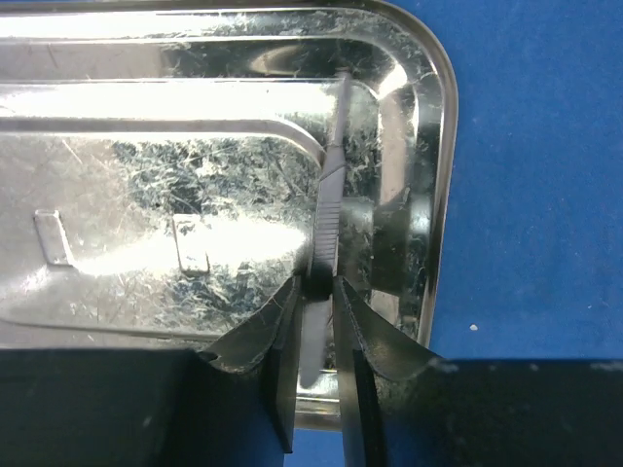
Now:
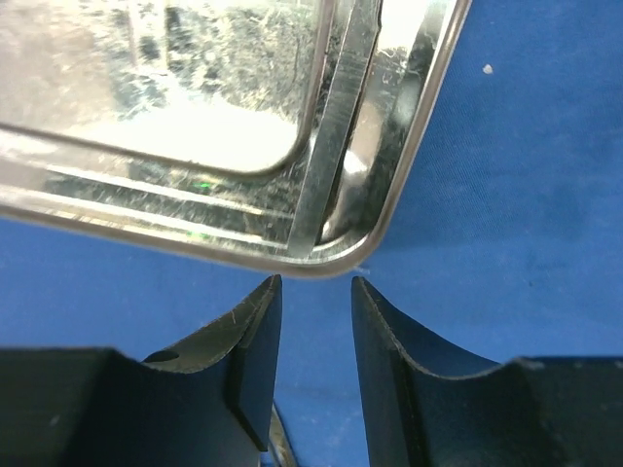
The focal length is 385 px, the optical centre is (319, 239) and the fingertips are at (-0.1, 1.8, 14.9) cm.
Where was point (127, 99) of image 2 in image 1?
[177, 295]
